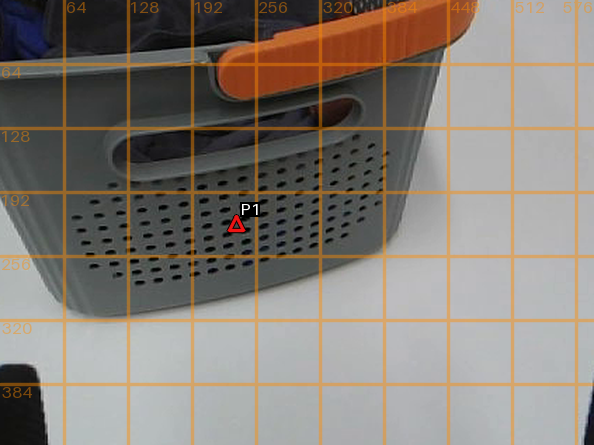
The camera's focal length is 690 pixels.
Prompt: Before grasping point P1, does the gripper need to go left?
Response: yes

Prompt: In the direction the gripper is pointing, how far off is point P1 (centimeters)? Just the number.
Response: 24.6

